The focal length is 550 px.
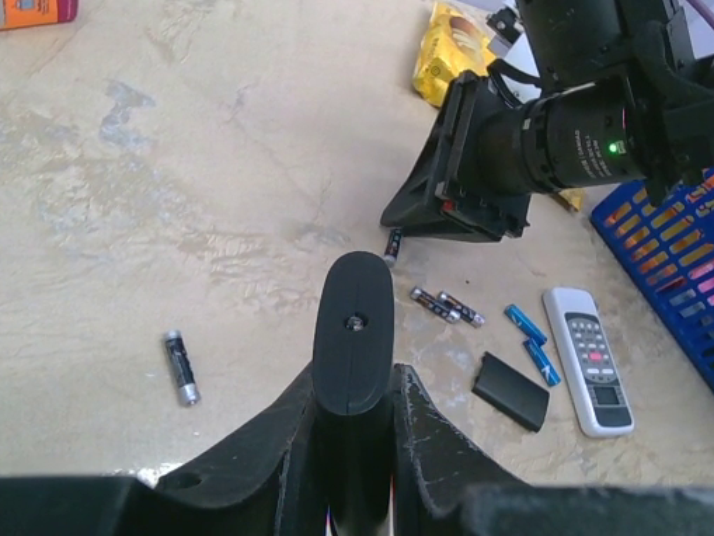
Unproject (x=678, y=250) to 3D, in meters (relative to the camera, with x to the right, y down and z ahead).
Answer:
(0.318, -0.018, 0.519)

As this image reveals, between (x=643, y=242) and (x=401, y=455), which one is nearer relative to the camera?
(x=401, y=455)

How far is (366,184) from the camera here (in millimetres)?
457

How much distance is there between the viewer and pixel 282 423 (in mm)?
99

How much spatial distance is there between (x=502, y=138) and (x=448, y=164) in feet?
0.127

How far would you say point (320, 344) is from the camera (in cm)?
9.8

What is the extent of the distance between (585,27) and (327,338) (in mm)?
237

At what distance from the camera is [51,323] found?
0.300m

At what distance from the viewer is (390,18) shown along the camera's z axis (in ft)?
1.957

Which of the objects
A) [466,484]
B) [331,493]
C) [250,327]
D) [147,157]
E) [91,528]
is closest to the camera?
[91,528]

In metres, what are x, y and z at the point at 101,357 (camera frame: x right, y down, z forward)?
(-0.138, 0.048, 0.303)

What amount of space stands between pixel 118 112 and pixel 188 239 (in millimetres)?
105

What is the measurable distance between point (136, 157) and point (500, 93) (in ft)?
0.810

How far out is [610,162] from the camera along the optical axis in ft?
0.923

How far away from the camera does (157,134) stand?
389 millimetres

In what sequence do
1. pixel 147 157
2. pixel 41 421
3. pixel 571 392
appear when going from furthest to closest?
1. pixel 571 392
2. pixel 147 157
3. pixel 41 421

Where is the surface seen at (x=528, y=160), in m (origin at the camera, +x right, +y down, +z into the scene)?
(0.102, -0.064, 0.320)

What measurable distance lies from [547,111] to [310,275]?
0.188 m

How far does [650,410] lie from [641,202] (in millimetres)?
204

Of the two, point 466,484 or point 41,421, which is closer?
point 466,484

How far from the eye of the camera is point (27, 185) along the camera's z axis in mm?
331

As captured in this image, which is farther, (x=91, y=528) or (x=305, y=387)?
(x=305, y=387)

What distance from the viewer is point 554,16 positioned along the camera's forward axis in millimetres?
264
